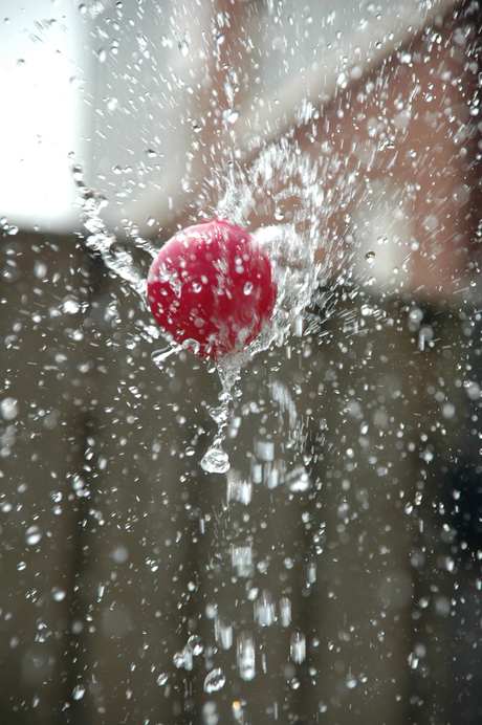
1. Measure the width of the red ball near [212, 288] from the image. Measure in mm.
Approximately 47 millimetres.
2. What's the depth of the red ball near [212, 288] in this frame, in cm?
Close to 26.6 centimetres.
